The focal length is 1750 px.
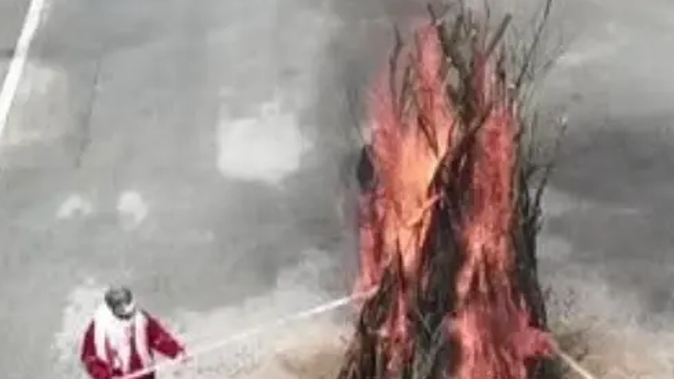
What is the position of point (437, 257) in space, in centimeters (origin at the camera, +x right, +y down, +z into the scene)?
(64, 43, 1109)

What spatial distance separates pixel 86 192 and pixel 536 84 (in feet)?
15.6

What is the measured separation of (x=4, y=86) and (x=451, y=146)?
8351mm

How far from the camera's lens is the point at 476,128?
1080cm

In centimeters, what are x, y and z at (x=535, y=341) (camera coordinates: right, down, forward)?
(130, 100, 1147)

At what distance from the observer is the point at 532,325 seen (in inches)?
454

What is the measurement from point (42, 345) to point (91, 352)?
6.63ft

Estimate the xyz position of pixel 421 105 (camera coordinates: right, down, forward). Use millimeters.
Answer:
(536, -534, 11172)

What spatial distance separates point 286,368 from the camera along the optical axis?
12.9m

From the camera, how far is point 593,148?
53.8ft

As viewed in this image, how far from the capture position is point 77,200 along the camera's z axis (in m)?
15.7

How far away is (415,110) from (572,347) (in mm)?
2791

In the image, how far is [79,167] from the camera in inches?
641

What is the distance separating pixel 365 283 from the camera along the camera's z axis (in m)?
11.8

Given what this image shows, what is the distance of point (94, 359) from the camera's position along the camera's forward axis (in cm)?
1149

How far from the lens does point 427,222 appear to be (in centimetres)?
1099
